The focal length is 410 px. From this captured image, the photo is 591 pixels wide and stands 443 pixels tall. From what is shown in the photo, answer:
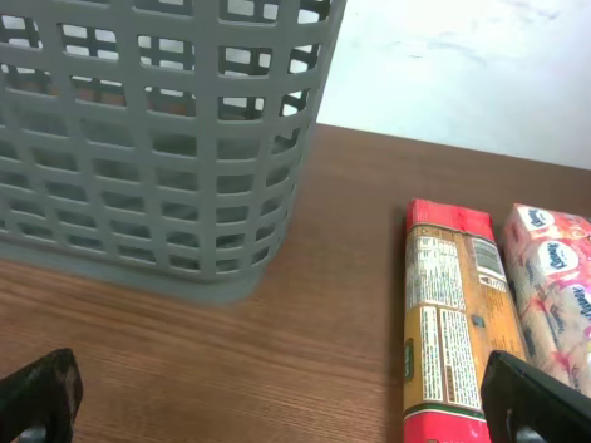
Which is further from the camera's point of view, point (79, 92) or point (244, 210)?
point (244, 210)

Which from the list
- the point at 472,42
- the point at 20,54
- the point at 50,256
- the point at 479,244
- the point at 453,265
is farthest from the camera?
the point at 472,42

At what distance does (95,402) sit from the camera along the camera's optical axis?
24.0cm

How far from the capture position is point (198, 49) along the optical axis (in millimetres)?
172

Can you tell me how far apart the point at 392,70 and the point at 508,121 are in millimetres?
181

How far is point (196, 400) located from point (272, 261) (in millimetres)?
140

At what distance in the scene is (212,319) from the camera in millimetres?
301

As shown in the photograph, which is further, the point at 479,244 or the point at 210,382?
the point at 479,244

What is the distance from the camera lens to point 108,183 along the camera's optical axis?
0.750 ft

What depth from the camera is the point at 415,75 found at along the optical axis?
0.559m

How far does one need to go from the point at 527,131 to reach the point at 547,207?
141mm

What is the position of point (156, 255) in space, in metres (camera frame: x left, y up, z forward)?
(0.092, -0.022, 0.266)

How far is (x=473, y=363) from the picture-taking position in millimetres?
260

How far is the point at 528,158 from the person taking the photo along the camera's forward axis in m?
0.607

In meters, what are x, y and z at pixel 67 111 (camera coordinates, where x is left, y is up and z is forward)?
(0.115, 0.056, 0.201)

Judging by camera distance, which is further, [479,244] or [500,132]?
[500,132]

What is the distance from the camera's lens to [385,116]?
0.599 metres

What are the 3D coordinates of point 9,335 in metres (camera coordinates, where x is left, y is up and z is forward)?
(0.193, -0.077, 0.267)

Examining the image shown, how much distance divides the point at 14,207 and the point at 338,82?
444mm

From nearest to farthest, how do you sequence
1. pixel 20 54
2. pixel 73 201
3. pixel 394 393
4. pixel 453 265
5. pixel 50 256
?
pixel 20 54 → pixel 73 201 → pixel 394 393 → pixel 50 256 → pixel 453 265

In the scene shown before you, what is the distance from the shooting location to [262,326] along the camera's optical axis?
0.989ft

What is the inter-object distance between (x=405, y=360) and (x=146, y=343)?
0.581 ft

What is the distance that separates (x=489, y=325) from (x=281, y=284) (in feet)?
0.519
